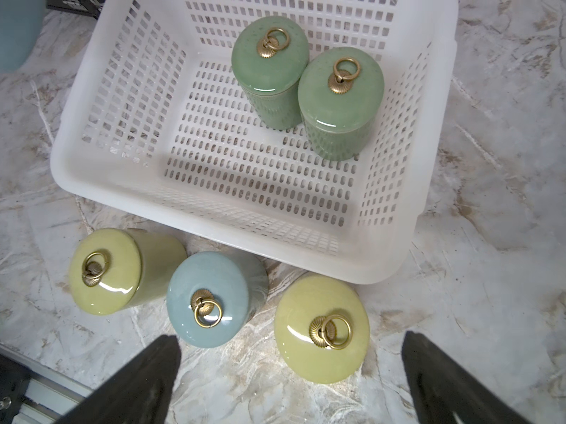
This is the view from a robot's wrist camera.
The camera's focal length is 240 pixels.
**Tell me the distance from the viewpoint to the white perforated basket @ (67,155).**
about 24.4 centimeters

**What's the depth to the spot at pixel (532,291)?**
about 24.4 centimeters

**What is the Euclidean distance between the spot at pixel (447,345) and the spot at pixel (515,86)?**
about 29.6 centimeters

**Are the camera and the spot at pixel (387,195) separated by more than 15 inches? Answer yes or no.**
no

